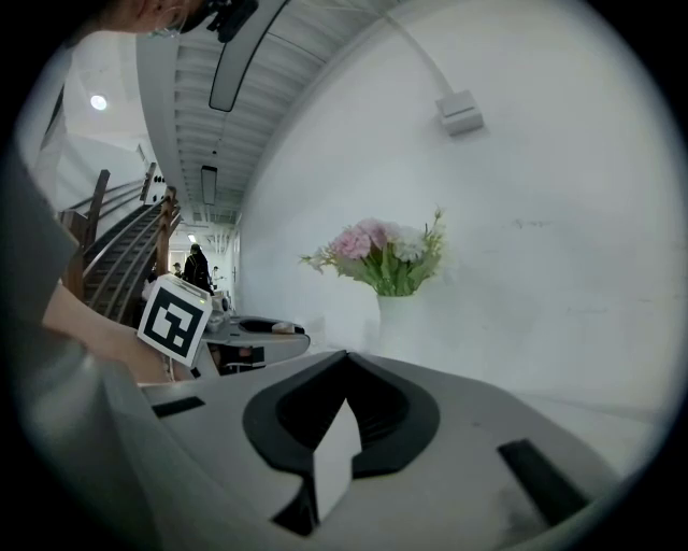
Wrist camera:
For this image, is the spot at pixel (246, 145) less than 90cm away from the camera? (Y/N)
=> N
what depth is the spot at pixel (425, 330) at
[centimeters]
=> 32.9cm
What's the camera depth reading for the spot at pixel (343, 139)? [centimeters]
=> 53.7cm
Report the point-to-point distance between the spot at pixel (355, 179) and the spot at pixel (457, 258). [centimeters]
=> 39.6cm
